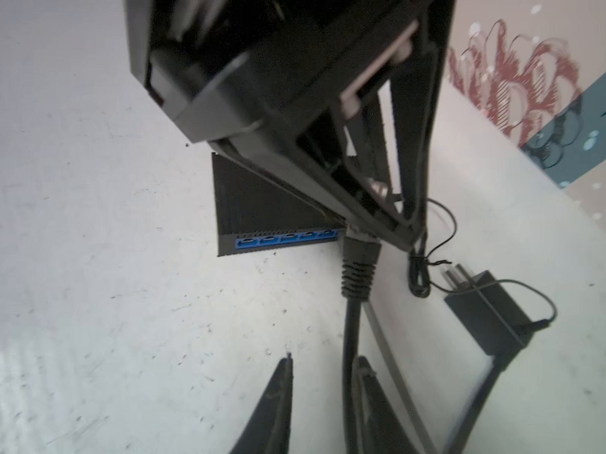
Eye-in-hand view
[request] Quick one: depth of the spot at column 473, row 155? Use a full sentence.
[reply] Measured from the camera, the spot at column 473, row 155 is 32.8cm away.
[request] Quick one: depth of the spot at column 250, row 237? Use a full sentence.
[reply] Measured from the camera, the spot at column 250, row 237 is 17.1cm away.
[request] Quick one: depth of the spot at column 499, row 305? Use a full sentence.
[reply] Measured from the camera, the spot at column 499, row 305 is 17.2cm away.
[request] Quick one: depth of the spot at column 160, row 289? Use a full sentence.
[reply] Measured from the camera, the spot at column 160, row 289 is 16.5cm away.
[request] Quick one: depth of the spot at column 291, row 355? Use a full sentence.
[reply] Measured from the camera, the spot at column 291, row 355 is 16.1cm away.
